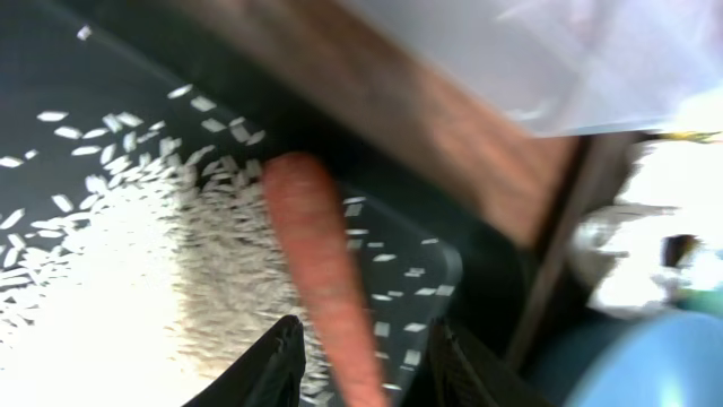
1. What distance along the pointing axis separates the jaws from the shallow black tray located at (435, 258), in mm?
82 millimeters
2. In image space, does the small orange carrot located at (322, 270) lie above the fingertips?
yep
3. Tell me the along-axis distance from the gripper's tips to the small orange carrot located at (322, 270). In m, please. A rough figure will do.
0.04 meters
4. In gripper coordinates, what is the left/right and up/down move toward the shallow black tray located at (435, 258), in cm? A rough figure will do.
4 centimeters to the right / 3 centimeters down
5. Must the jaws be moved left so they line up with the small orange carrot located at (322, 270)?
yep
